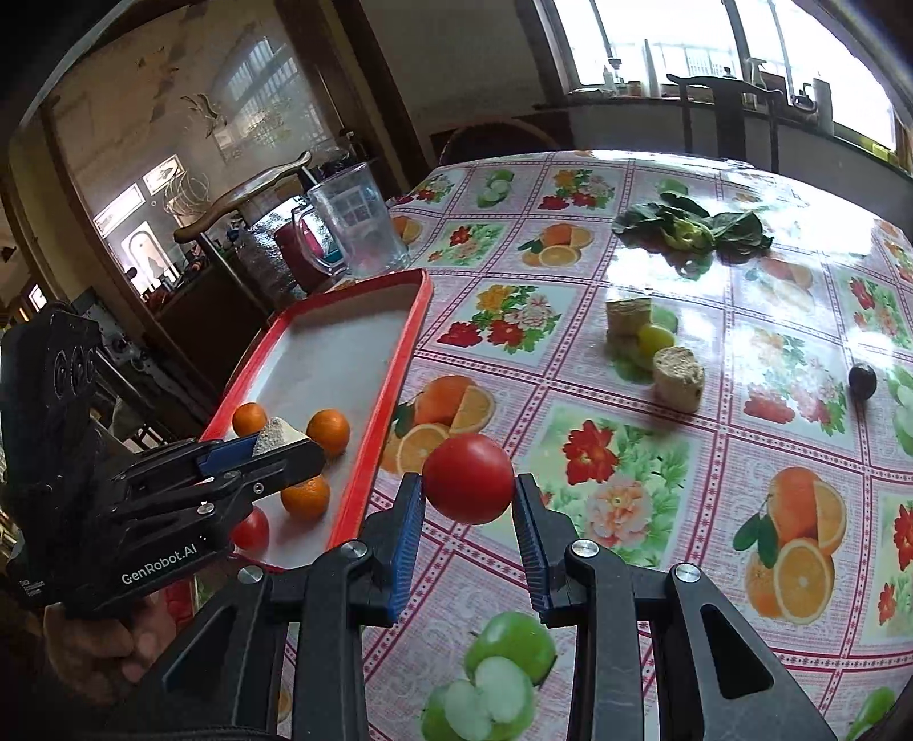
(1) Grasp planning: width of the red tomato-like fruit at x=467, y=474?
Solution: ~1.3 inches
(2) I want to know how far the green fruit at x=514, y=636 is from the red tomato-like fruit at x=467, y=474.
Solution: ~3.9 inches
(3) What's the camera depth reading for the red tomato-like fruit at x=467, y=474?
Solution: ~4.4 inches
